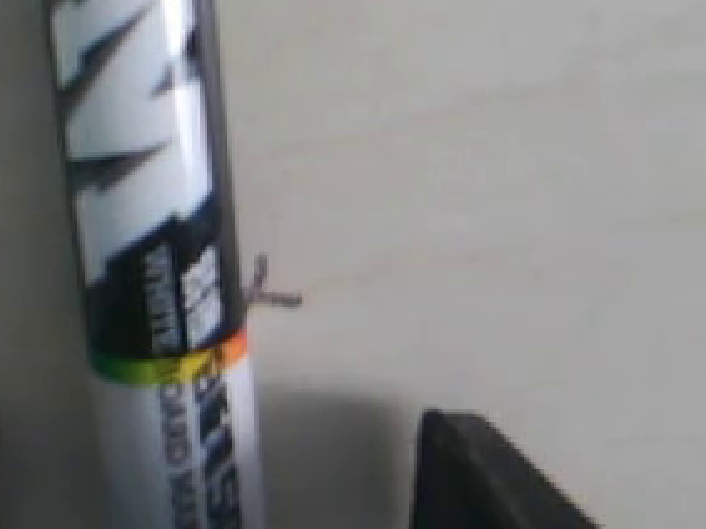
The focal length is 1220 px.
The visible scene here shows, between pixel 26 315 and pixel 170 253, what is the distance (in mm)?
24

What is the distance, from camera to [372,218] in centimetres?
12.0

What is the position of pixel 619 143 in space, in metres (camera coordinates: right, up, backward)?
(0.025, 0.012, -0.122)

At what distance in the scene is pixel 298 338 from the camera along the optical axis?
0.123 meters

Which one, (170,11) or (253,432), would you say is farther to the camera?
(253,432)

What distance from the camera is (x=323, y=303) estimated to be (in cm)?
12.2

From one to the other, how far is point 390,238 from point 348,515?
31 millimetres

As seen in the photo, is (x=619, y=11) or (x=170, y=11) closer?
(x=170, y=11)

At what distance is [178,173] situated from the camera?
99mm

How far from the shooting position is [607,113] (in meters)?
0.120

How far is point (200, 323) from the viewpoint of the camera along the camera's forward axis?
105 millimetres

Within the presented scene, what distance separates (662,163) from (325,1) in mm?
37

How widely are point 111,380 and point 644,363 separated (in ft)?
0.182

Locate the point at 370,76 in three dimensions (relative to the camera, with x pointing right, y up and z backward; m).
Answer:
(0.002, 0.018, -0.115)

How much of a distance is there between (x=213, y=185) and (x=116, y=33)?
0.051 feet

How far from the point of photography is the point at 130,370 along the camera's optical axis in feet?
0.346

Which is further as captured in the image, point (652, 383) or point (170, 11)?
point (652, 383)

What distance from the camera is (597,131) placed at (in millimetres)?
121

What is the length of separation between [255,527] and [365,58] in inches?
1.78

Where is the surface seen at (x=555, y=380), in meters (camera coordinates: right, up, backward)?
(0.020, -0.012, -0.129)

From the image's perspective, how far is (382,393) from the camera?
0.127 meters
